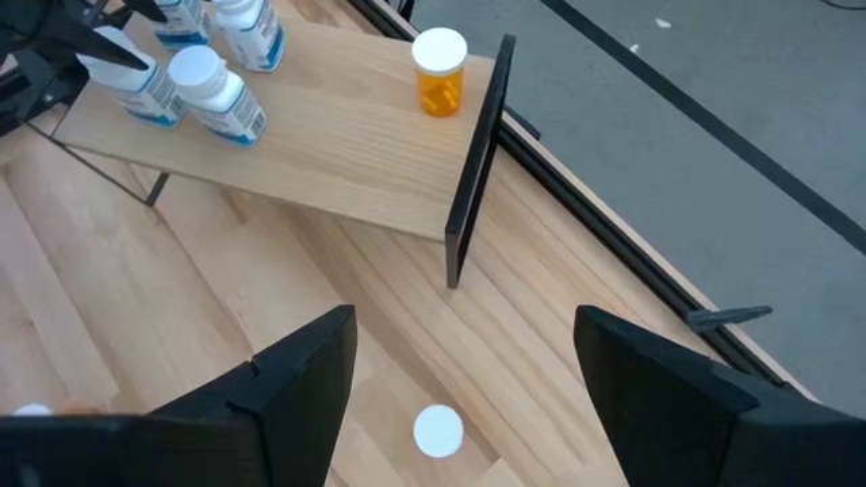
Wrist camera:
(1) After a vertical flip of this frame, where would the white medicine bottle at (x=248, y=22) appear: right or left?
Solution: Left
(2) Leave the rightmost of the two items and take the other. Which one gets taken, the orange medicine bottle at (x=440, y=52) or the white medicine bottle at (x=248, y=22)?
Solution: The white medicine bottle
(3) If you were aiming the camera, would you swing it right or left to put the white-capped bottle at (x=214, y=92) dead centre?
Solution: Left
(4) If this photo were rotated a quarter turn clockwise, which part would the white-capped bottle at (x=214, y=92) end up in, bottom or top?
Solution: Top
